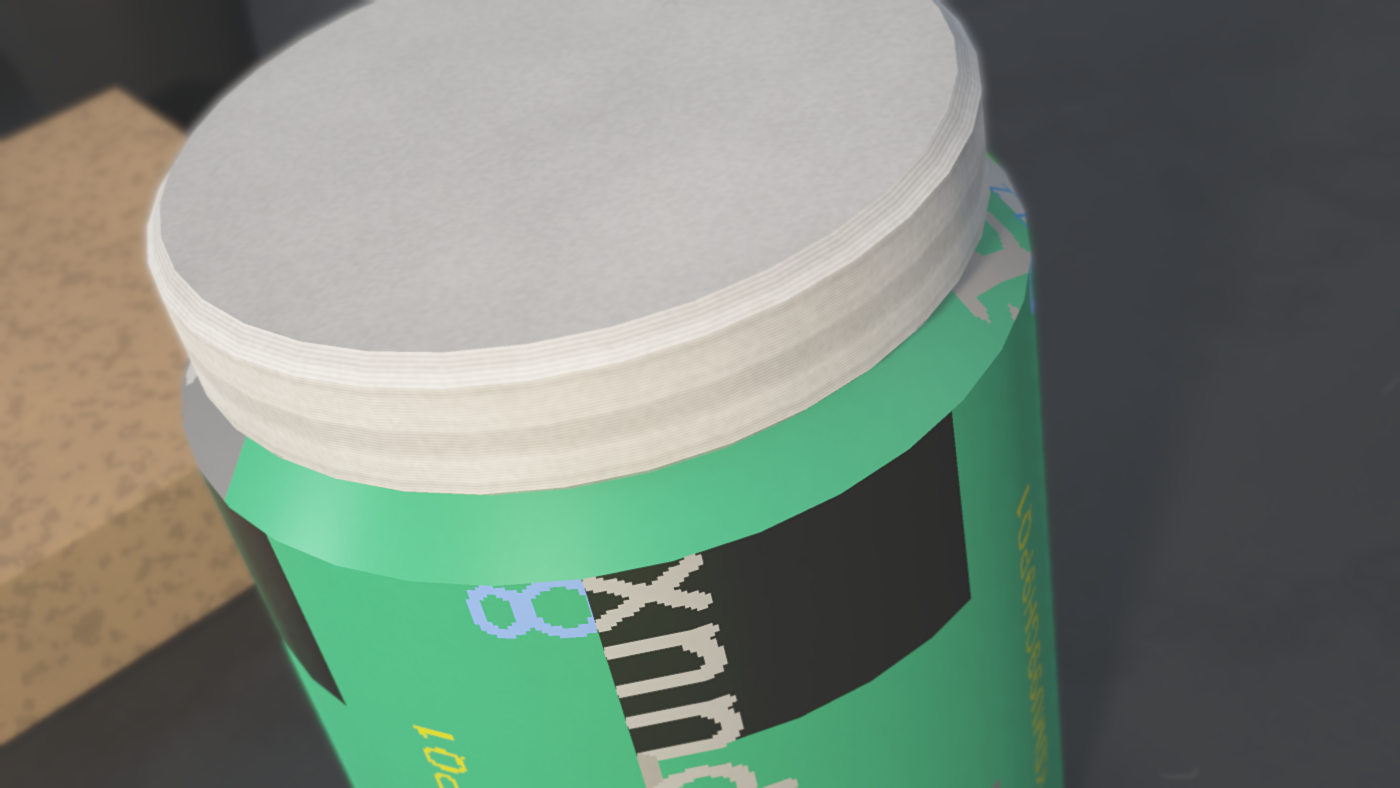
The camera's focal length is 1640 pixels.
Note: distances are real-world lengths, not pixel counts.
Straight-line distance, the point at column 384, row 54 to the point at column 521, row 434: 5.9 centimetres.
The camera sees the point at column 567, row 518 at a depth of 13.4 centimetres.
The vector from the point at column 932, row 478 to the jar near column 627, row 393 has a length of 3.1 centimetres.
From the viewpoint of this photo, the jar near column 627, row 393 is 12.6 centimetres away.
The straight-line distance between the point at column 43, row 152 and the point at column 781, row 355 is 27.2 centimetres.
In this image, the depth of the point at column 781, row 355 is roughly 12.9 centimetres.
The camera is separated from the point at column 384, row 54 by 16.9 centimetres.
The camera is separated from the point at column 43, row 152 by 35.3 centimetres.
